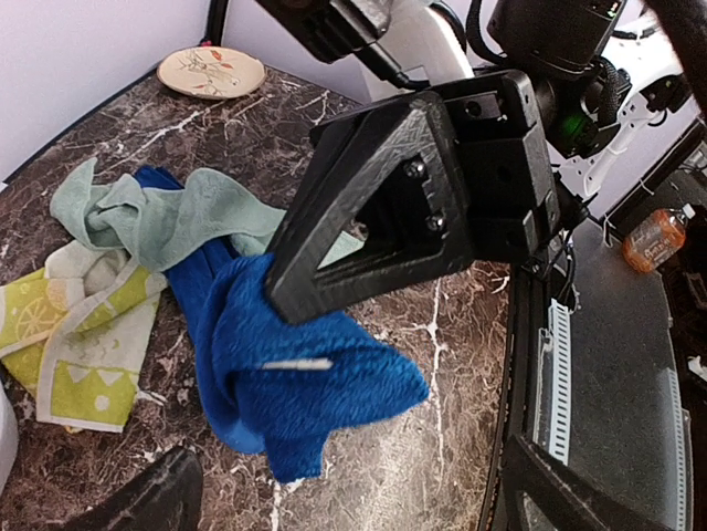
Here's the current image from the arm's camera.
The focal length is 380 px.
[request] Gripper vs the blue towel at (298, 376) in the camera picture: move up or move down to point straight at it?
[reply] Up.
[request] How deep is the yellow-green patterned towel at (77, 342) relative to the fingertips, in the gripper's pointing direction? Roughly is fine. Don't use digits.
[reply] Seventeen centimetres.
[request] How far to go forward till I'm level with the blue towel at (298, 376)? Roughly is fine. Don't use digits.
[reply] Two centimetres.
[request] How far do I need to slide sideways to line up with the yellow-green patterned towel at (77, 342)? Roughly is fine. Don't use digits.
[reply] Left by twenty-five centimetres.
